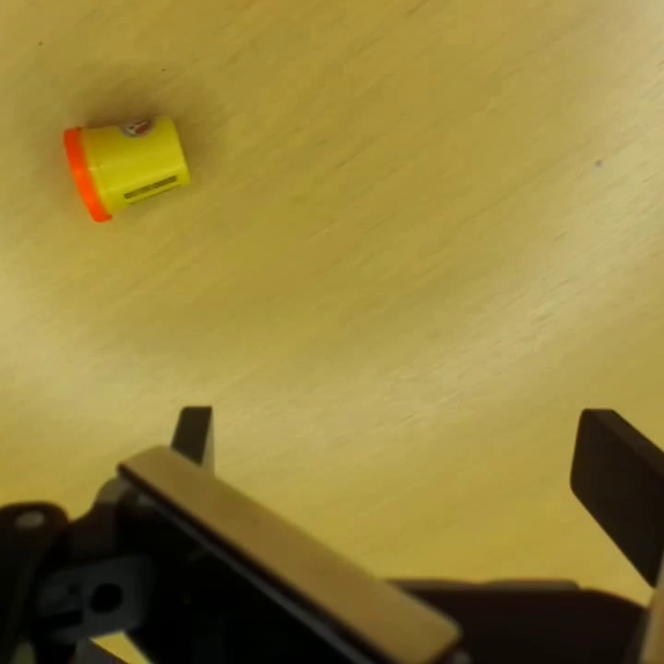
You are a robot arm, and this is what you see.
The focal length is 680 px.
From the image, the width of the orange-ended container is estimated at 4 centimetres.
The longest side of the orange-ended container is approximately 6 centimetres.
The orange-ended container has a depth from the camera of 34 centimetres.
